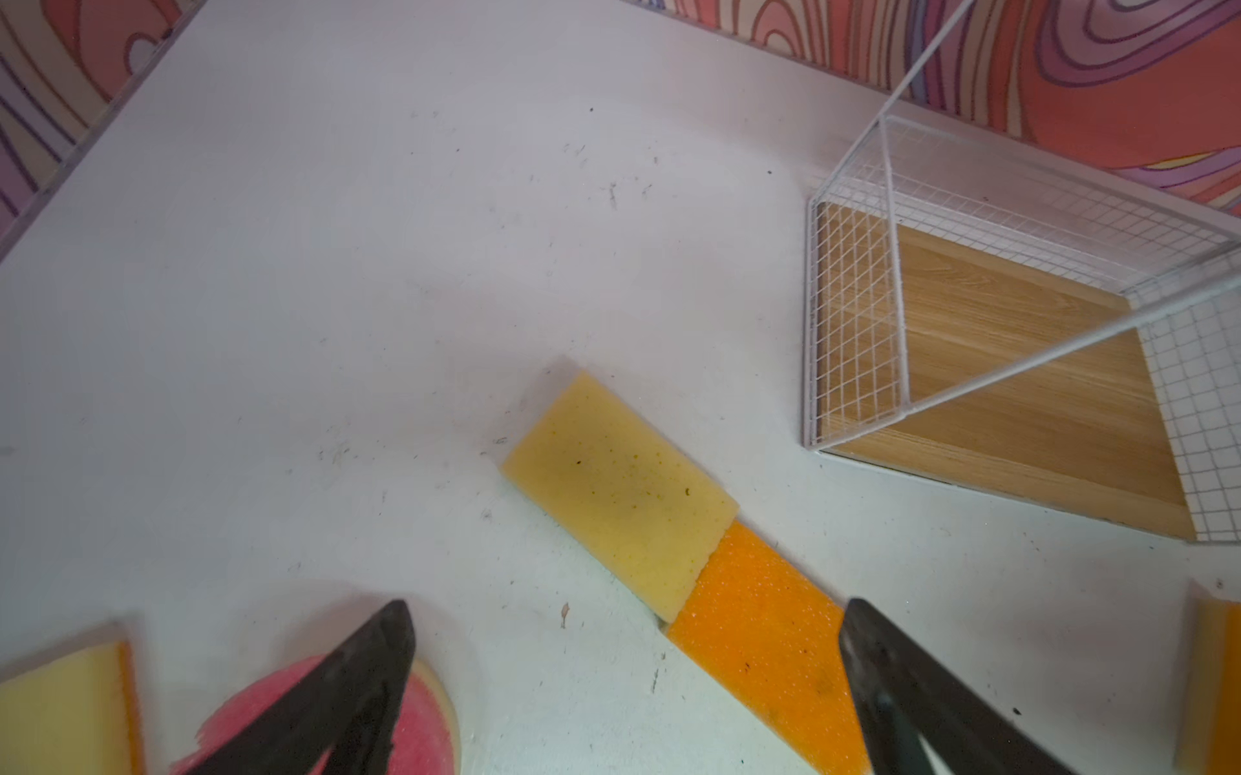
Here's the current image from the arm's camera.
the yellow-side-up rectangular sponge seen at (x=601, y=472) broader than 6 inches no
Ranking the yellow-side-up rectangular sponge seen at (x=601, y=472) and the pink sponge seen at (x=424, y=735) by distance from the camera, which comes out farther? the yellow-side-up rectangular sponge
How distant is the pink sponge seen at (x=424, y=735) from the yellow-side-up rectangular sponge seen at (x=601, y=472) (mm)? 124 millimetres
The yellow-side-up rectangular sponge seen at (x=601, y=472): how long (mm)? 113 millimetres
